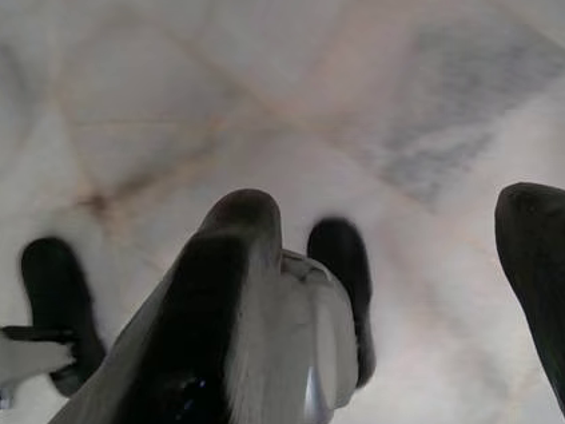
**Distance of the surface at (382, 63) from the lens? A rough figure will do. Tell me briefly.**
The camera is separated from the surface at (382, 63) by 63 centimetres.

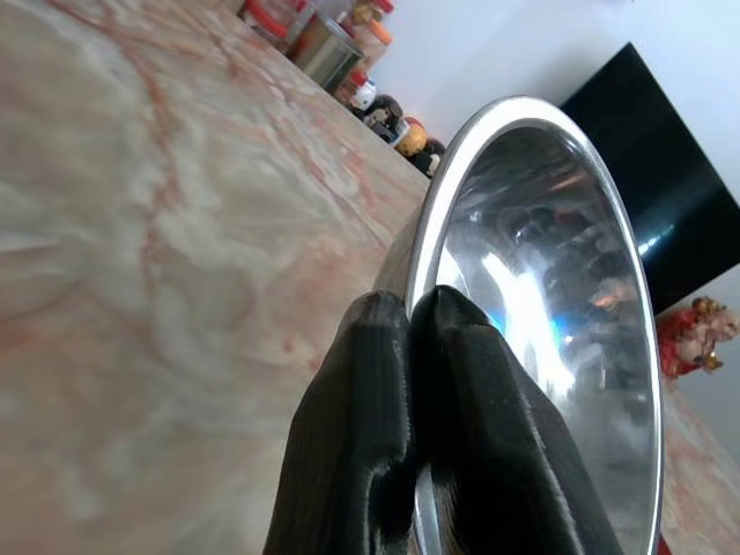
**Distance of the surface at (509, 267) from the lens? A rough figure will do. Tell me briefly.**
The camera is separated from the surface at (509, 267) by 20 centimetres.

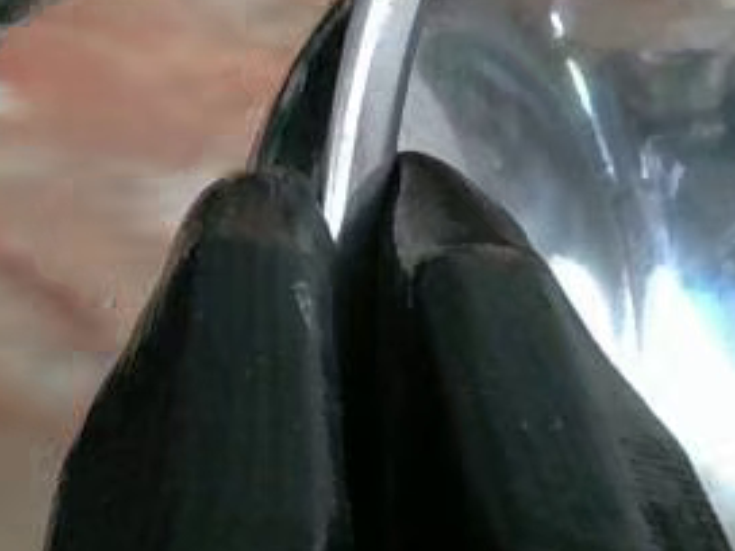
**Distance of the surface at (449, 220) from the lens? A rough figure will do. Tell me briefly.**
The camera is separated from the surface at (449, 220) by 9 centimetres.

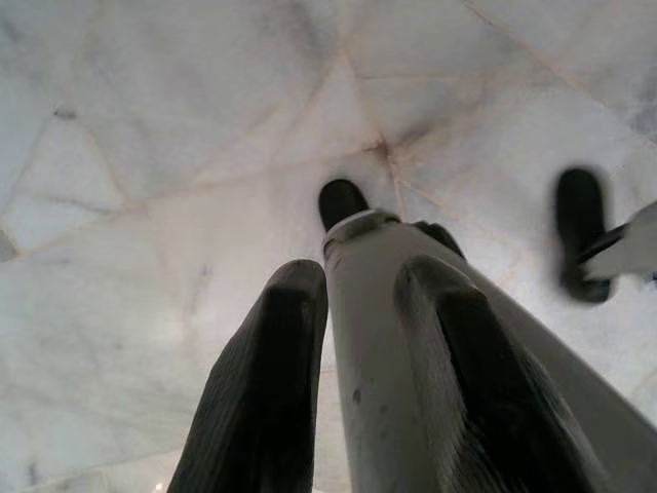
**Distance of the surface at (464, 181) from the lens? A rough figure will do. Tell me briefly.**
The camera is separated from the surface at (464, 181) by 60 centimetres.

